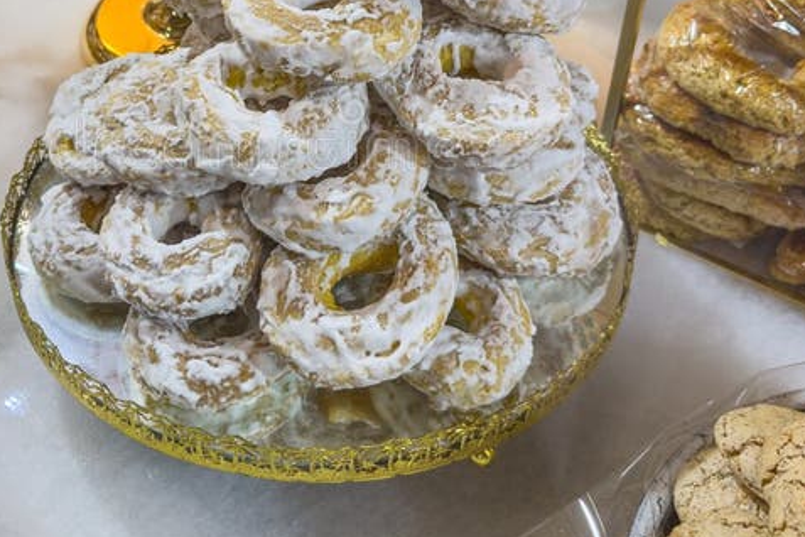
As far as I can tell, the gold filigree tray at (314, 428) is 29.4 inches from the camera.
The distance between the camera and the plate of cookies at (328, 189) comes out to 28.0 inches.
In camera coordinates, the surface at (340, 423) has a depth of 29.5 inches.
